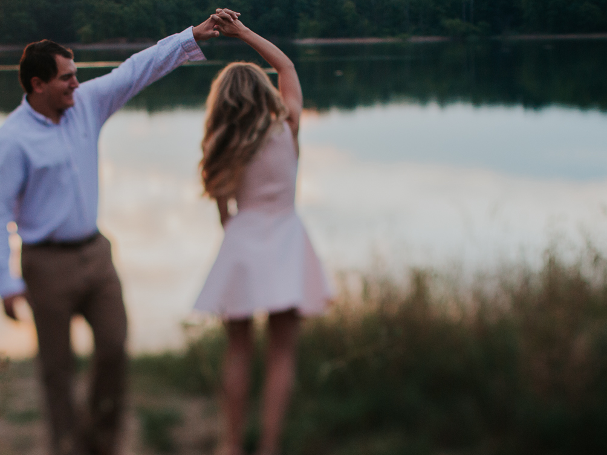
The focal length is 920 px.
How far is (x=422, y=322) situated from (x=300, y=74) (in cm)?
5427

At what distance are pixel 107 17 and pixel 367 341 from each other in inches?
1156

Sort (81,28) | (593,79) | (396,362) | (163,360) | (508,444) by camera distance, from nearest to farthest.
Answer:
(508,444), (396,362), (163,360), (81,28), (593,79)

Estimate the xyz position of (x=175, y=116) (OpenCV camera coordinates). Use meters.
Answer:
(-5.08, -4.40, 35.78)

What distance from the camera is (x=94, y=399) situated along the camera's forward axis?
371cm

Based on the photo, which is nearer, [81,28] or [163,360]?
[163,360]

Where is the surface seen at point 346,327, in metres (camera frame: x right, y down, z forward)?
(0.23, 0.53, 5.02)

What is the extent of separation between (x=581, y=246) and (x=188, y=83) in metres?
46.8

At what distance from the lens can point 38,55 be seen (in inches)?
138

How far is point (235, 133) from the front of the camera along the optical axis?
11.1 feet

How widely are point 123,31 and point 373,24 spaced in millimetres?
44253

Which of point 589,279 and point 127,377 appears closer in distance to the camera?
point 127,377

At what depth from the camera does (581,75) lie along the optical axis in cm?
5526

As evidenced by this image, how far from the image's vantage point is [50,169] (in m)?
3.46

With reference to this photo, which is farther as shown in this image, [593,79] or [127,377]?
[593,79]

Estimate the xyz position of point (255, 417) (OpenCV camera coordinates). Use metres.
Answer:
(-0.23, 0.88, 4.32)

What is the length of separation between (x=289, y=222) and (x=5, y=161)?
110 centimetres

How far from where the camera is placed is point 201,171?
3432 millimetres

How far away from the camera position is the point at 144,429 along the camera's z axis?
4.14m

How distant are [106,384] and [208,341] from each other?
182 centimetres

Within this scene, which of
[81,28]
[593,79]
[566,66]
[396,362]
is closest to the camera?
[396,362]

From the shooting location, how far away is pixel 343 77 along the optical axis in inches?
2188

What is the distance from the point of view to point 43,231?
3.47m
